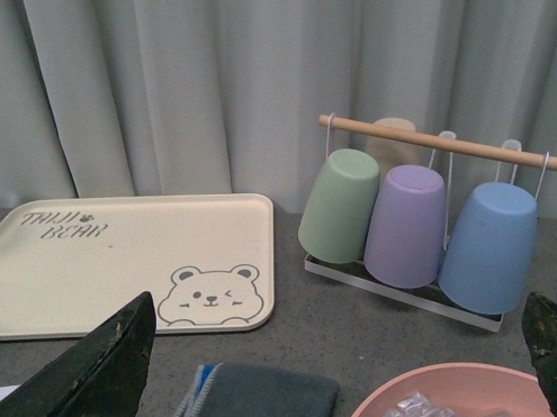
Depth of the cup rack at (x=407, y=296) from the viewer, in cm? It's about 48.6 centimeters away.
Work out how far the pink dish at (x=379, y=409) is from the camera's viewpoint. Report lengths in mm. Maybe 292 millimeters.
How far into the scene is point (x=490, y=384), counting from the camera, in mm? About 304 millimeters from the camera.
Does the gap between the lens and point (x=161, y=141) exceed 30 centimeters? Yes.
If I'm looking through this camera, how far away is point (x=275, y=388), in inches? Estimated at 15.1 inches.
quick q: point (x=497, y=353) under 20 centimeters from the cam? No.
